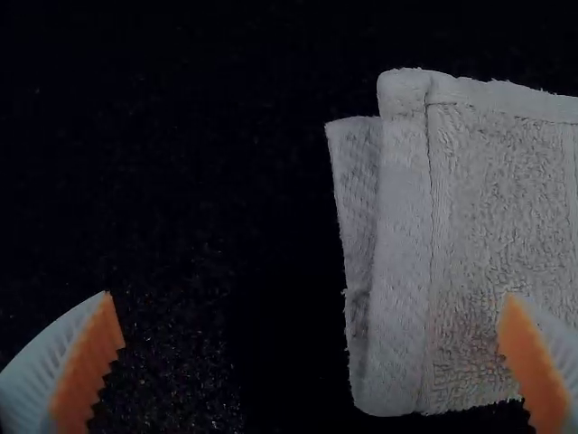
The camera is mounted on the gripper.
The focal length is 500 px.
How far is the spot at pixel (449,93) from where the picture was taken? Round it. Roughly 12 cm.
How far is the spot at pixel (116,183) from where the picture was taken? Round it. Roughly 17 cm.
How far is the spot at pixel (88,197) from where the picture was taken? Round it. Roughly 17 cm.
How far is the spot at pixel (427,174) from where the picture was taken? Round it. Roughly 12 cm.
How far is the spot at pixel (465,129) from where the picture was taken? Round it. Roughly 12 cm.
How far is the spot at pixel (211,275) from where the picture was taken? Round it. Roughly 16 cm.
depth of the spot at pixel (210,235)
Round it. 16 cm from the camera.
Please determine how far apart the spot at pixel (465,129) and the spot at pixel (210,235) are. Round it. Approximately 9 cm.
